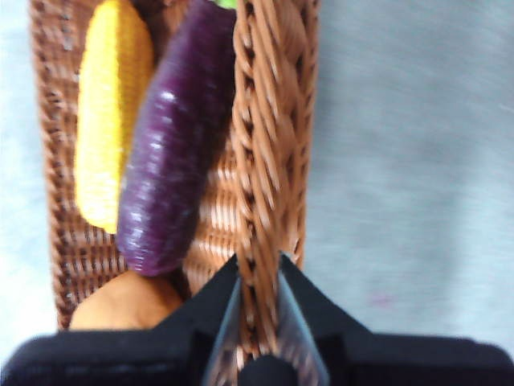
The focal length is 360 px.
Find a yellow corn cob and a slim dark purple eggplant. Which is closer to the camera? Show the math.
Yellow corn cob: at (116, 67), depth ≈ 17.5 cm
Slim dark purple eggplant: at (185, 112), depth ≈ 14.3 cm
Compare the depths: 14.3 < 17.5
Answer: slim dark purple eggplant
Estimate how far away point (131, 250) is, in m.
0.160
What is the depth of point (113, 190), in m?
0.179
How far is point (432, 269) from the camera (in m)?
0.193
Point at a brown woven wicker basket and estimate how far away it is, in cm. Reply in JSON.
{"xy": [252, 211], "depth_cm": 11.1}
